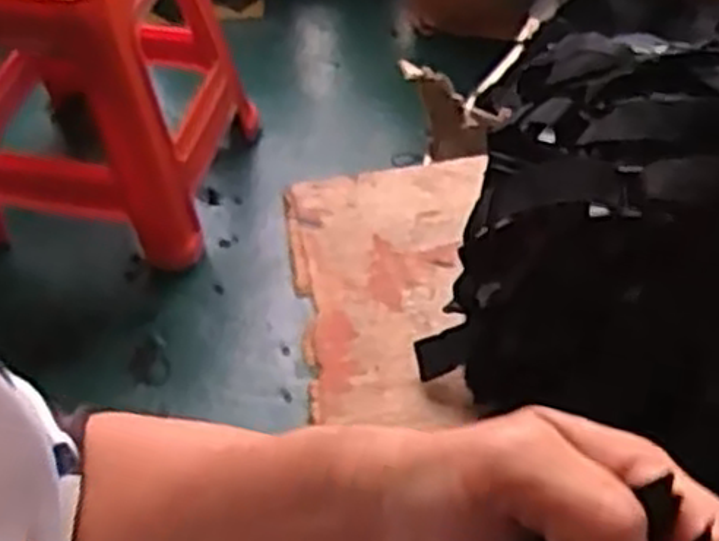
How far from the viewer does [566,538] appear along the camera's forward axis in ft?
0.78

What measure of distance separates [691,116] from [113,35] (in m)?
0.95

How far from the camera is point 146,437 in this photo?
385 millimetres

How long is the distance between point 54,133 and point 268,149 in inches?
15.74

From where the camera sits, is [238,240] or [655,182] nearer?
[655,182]

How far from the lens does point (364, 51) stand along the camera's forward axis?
1.85m

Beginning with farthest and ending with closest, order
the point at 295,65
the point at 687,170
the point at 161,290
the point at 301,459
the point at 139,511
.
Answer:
the point at 295,65
the point at 161,290
the point at 687,170
the point at 139,511
the point at 301,459

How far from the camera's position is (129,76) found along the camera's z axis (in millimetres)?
1306

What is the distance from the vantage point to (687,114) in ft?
1.57

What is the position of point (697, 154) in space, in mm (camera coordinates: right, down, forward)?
(162, -55, 461)

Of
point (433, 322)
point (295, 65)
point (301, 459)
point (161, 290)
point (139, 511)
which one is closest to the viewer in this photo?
point (301, 459)

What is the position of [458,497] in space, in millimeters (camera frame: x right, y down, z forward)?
(25, 55, 250)

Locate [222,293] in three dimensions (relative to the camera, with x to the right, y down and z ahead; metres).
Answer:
(-0.203, 0.032, 1.556)

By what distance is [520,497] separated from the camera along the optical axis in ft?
0.79

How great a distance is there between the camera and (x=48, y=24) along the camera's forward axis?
4.163 ft

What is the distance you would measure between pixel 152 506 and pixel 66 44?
1.04 metres

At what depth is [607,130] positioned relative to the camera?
1.678 feet

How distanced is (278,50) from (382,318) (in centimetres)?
130.2

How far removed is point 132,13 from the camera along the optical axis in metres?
1.28

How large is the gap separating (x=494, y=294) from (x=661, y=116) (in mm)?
128

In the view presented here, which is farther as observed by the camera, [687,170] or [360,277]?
[360,277]

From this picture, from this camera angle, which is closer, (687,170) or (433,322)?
(687,170)

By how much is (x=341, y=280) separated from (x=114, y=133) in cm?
85.2
